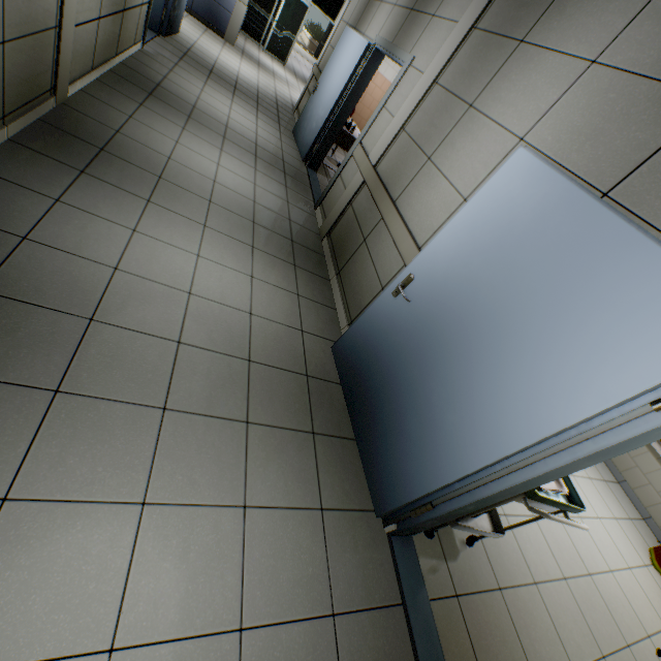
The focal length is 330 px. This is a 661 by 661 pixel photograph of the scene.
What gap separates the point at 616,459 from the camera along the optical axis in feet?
16.9

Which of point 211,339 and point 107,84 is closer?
point 211,339

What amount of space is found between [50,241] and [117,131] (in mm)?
1949

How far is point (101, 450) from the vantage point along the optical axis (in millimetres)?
1591

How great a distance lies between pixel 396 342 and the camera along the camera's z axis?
240cm

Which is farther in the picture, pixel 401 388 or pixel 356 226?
pixel 356 226

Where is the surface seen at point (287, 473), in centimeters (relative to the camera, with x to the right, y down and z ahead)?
(-27, 89, 206)

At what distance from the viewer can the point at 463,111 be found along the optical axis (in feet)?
9.30

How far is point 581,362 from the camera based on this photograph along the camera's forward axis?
4.77ft

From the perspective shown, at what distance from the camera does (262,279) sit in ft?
10.5

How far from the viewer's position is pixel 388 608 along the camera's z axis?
1.89 meters

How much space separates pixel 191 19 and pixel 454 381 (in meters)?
11.7

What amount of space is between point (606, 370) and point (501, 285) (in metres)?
0.65

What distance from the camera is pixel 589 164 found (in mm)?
1802

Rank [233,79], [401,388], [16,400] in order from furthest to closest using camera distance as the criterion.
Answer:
[233,79]
[401,388]
[16,400]

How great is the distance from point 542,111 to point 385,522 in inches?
114

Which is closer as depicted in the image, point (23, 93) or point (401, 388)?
point (401, 388)

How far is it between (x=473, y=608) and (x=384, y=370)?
1676mm

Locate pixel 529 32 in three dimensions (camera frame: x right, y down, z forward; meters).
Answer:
(1.48, -2.22, 2.46)

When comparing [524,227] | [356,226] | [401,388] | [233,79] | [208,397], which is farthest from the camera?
[233,79]

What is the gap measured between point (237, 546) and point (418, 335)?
1.61 meters

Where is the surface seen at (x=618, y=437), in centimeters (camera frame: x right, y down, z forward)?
(119, 44, 137)

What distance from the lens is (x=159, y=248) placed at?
8.77ft
